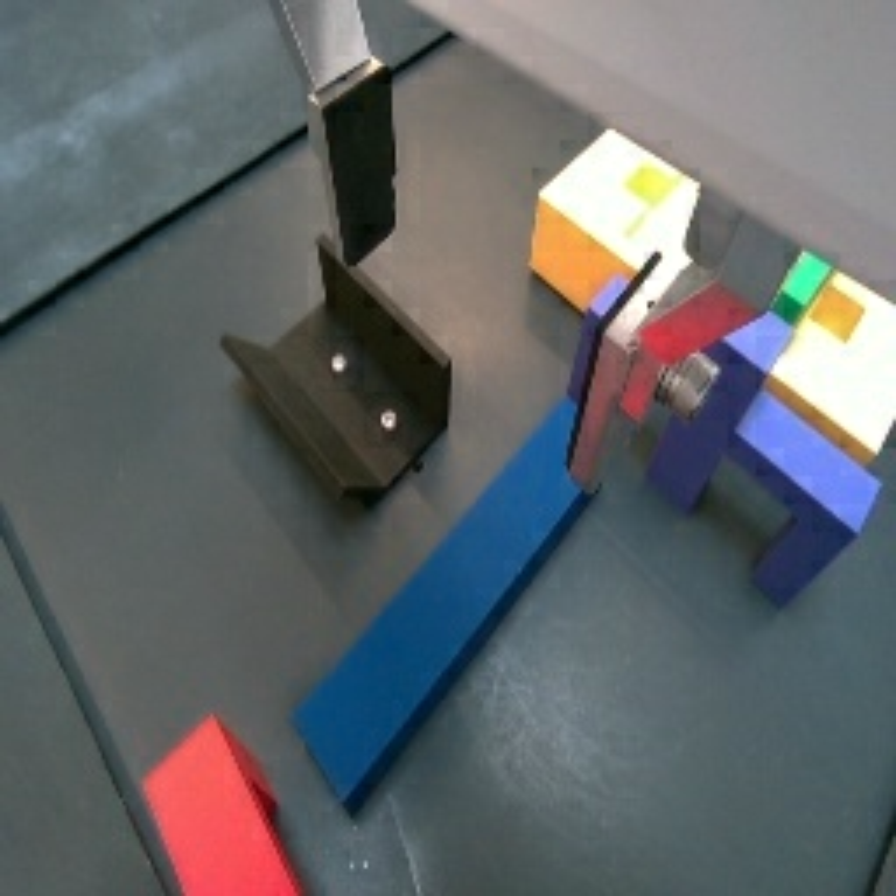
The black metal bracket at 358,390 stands 4.9 cm high.
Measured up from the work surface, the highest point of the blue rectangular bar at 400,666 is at 3.7 cm.
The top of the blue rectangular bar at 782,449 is 6.8 cm above the work surface.
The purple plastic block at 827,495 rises 6.8 cm from the work surface.
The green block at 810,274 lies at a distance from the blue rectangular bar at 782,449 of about 8.7 cm.
